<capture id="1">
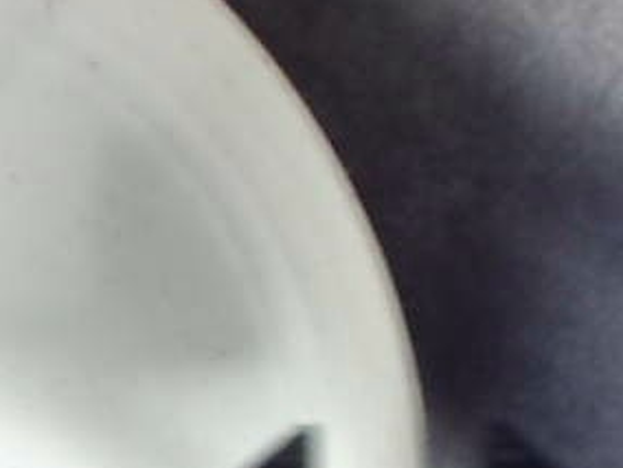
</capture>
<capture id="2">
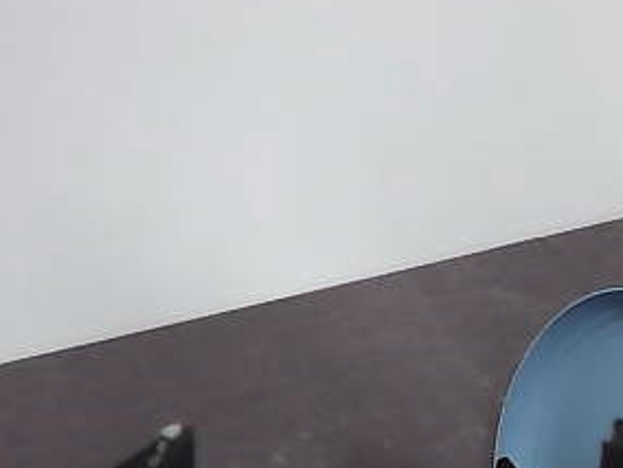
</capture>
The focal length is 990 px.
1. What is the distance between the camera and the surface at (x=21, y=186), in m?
0.838 m
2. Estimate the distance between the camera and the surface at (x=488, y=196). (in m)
0.967 m
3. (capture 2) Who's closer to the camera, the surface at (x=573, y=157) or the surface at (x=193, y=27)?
The surface at (x=193, y=27)
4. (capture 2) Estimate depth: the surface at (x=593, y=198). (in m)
1.003 m
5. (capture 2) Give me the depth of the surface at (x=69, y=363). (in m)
0.886 m
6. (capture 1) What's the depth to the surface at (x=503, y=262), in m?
0.145 m
